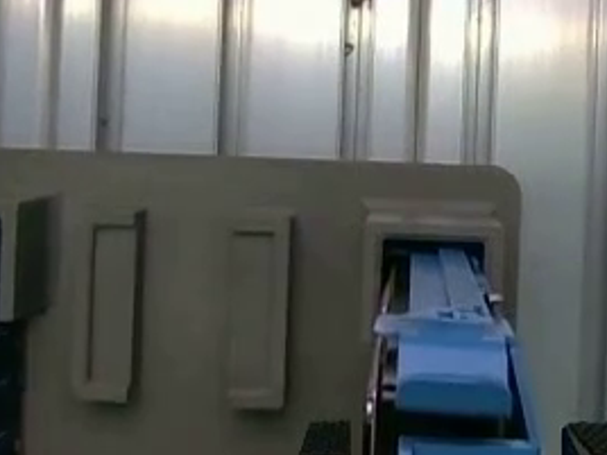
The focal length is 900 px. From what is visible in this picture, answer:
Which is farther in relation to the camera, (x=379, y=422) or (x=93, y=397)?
(x=93, y=397)

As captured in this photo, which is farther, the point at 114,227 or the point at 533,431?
the point at 114,227

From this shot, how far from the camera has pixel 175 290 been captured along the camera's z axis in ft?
0.957

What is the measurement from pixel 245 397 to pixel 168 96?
98 mm

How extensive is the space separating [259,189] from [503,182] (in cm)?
7.7

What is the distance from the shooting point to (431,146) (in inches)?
11.34

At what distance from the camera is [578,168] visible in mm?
283

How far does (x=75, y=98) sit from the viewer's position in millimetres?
299

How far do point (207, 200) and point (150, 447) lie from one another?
3.13 inches

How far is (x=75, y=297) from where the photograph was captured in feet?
0.946

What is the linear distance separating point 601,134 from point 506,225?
1.71 inches

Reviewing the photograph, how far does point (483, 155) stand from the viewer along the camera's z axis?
11.30 inches

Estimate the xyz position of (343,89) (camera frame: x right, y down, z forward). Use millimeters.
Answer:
(13, -45, 291)

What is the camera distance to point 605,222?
11.22 inches

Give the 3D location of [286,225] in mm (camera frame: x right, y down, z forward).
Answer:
(-5, -1, 278)

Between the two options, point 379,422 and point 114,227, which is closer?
point 379,422

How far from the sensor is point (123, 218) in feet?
0.924

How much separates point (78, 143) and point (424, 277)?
13.9 cm

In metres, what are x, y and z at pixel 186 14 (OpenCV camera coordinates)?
(-0.038, -0.069, 0.292)

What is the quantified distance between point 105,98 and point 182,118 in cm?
2.7

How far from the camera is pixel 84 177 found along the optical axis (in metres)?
0.292
